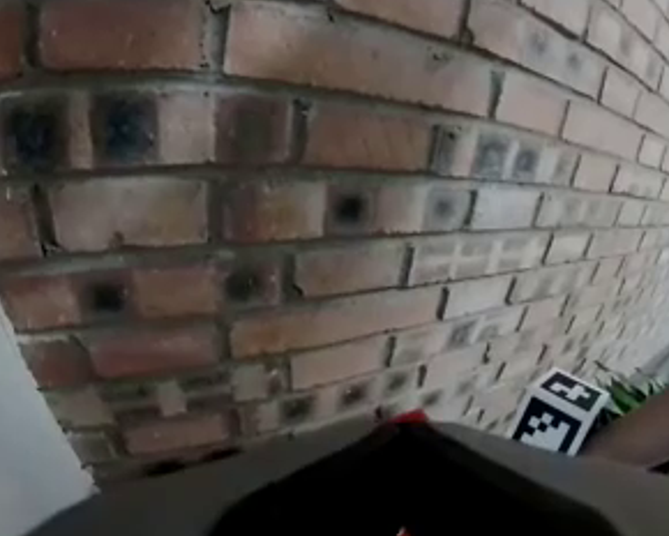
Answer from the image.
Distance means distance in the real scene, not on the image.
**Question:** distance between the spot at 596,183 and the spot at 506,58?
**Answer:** 10.9 inches.

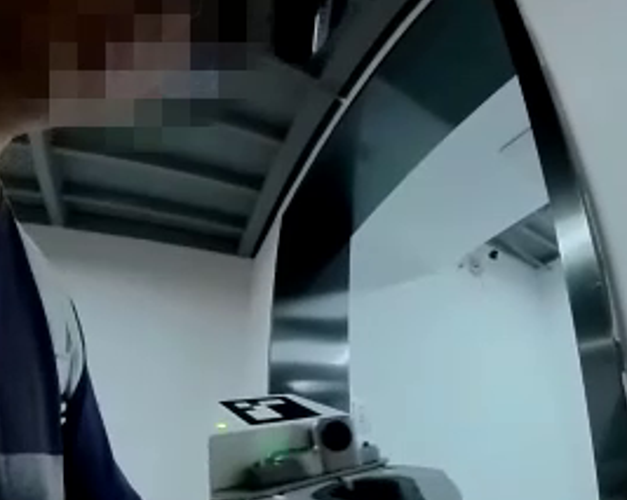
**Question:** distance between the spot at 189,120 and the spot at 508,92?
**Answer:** 65.6 inches.

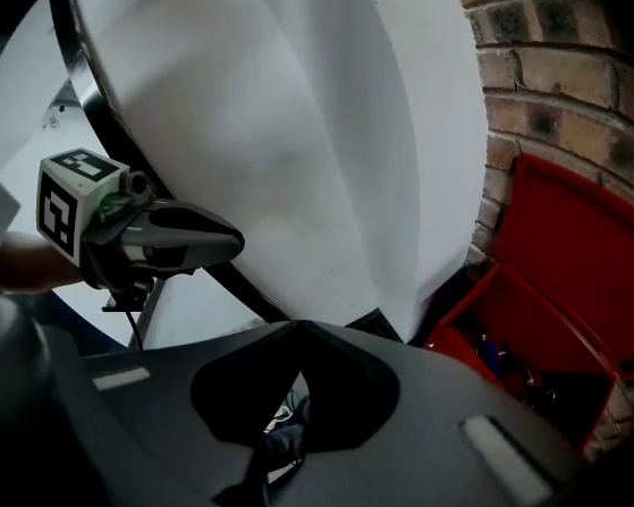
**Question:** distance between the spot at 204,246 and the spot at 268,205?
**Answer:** 8.6 inches.

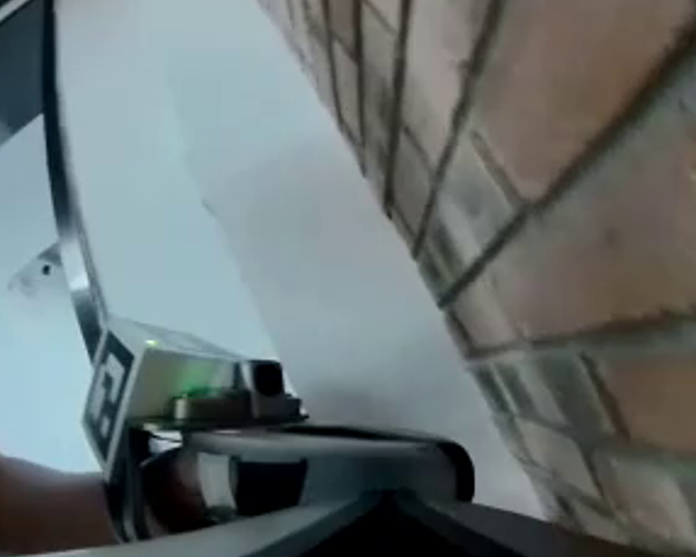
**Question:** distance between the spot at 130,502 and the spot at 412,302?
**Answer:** 12.8 inches.

